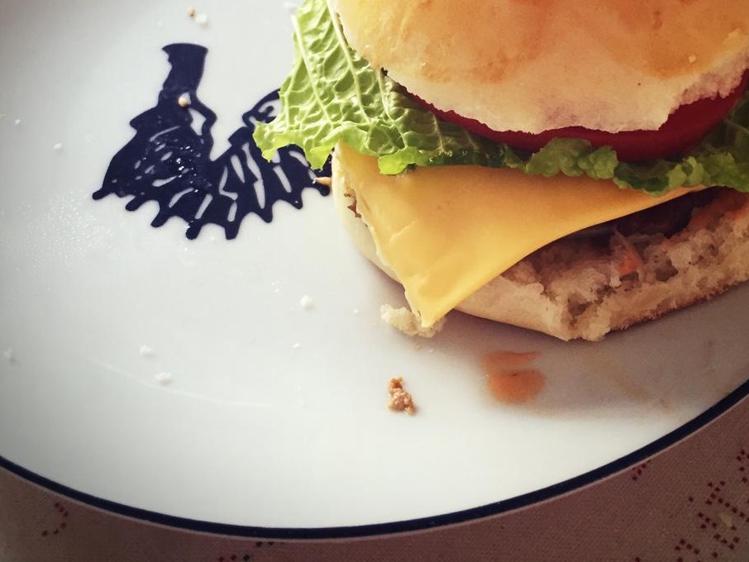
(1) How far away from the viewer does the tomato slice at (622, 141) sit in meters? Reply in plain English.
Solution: In this image, the depth of the tomato slice at (622, 141) is roughly 0.274 m.
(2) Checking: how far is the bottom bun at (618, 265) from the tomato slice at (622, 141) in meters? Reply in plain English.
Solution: As the crow flies, the bottom bun at (618, 265) to the tomato slice at (622, 141) is 0.027 m.
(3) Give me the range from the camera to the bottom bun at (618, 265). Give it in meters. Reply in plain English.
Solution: In this image, the depth of the bottom bun at (618, 265) is roughly 0.282 m.
